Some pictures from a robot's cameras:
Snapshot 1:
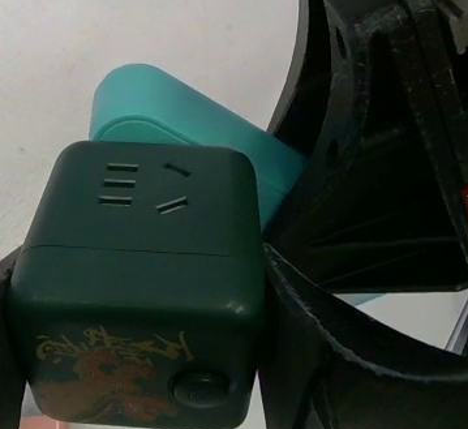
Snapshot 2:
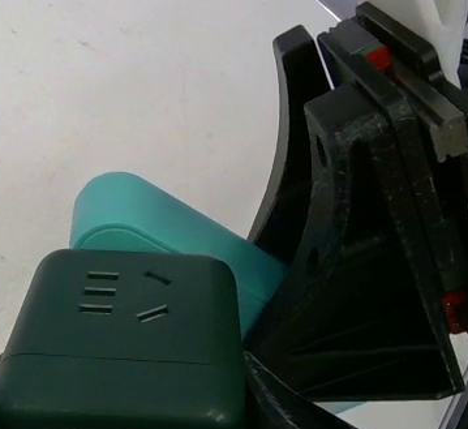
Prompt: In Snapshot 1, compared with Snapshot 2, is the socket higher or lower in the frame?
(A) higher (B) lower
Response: (A) higher

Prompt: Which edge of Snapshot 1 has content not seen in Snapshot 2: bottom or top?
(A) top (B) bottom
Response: (B) bottom

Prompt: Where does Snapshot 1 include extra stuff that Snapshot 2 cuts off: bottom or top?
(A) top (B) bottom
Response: (B) bottom

